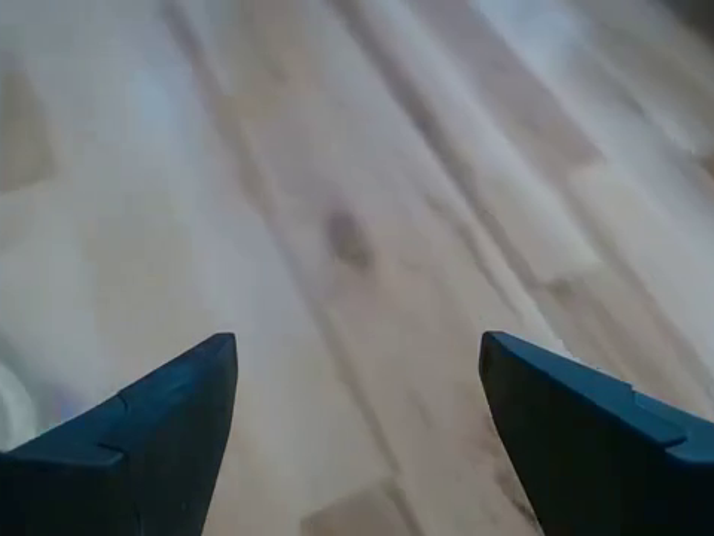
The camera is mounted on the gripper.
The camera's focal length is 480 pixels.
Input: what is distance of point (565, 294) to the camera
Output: 23cm
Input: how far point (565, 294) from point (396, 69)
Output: 16cm
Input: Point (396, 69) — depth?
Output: 28cm
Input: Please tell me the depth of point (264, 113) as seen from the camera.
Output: 26cm
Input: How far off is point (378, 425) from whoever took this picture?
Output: 19cm
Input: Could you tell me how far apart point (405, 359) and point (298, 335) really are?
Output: 5cm
